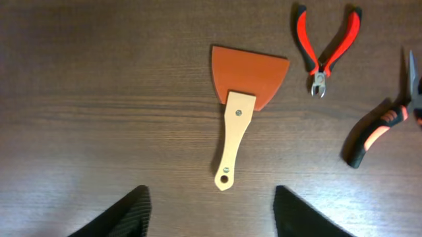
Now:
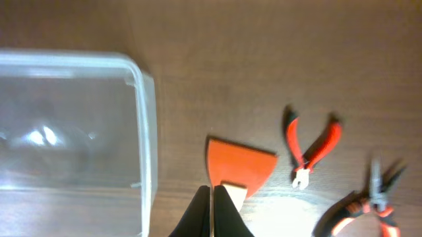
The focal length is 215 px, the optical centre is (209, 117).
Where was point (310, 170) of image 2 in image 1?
[328, 71]
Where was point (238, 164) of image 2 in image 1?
[245, 71]
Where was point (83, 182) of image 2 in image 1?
[91, 105]
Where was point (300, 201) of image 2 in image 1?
[321, 115]
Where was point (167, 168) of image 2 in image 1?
[172, 84]
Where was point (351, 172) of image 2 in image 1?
[380, 76]
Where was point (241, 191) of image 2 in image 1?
[250, 98]
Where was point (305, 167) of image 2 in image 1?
[322, 68]
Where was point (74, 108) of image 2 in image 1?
[81, 30]
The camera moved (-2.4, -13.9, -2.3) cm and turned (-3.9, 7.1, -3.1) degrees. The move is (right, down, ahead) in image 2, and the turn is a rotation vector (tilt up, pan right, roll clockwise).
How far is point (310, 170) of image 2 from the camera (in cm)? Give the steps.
In image 1: (328, 71)
Lens distortion: small
Corrected for the turn = (328, 71) rotated by (3.9, -7.1, 3.1) degrees = (299, 64)
Disparity in y = 64 - 170 = -106 px
Pixels from centre = 64 - 117 = -53 px
Depth = (focal length * move down - pixels from centre * move ahead) / disparity = (215 * (-13.9) - (-53) * (-2.3)) / (-106) = (-2988.5 - 121.9) / (-106) = -3110.4 / (-106) = 29.3 cm
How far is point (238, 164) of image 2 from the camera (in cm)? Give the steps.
In image 1: (245, 71)
Lens distortion: small
Corrected for the turn = (245, 71) rotated by (3.9, -7.1, 3.1) degrees = (221, 57)
Disparity in y = 57 - 164 = -107 px
Pixels from centre = 57 - 117 = -60 px
Depth = (focal length * move down - pixels from centre * move ahead) / disparity = (215 * (-13.9) - (-60) * (-2.3)) / (-107) = (-2988.5 - 138) / (-107) = -3126.5 / (-107) = 29.2 cm
